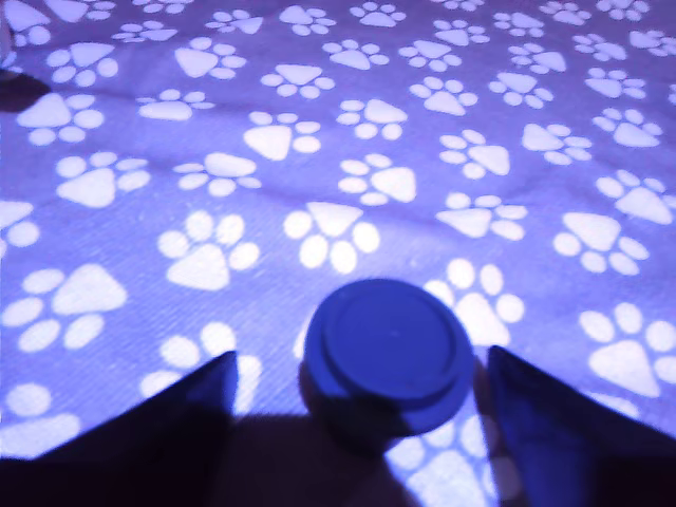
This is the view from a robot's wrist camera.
Would you say point 532,401 lies more than 2.6 inches from where the camera is?
(A) No
(B) Yes
Answer: B
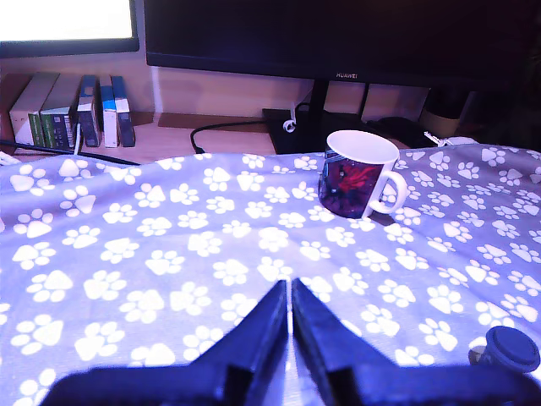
Would you say the table at 152,254 lies more than 6 inches from where the camera is?
(A) Yes
(B) No
Answer: A
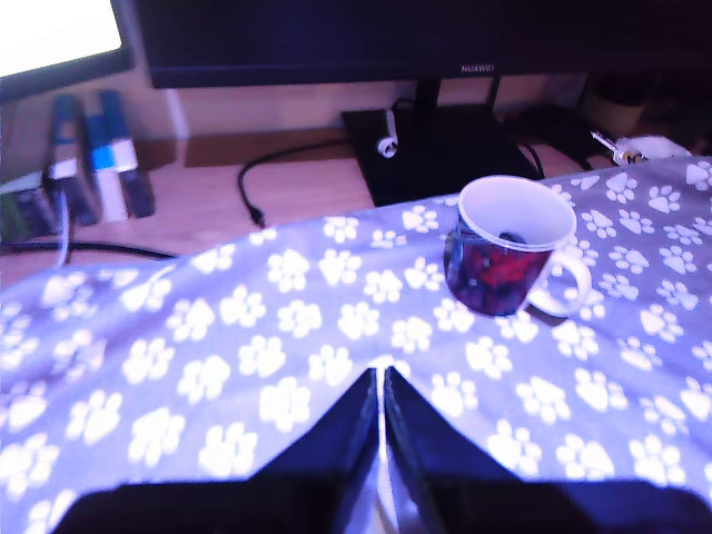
Would you say the counter at 278,333 lies more than 8.4 inches from where the camera is?
(A) Yes
(B) No
Answer: A
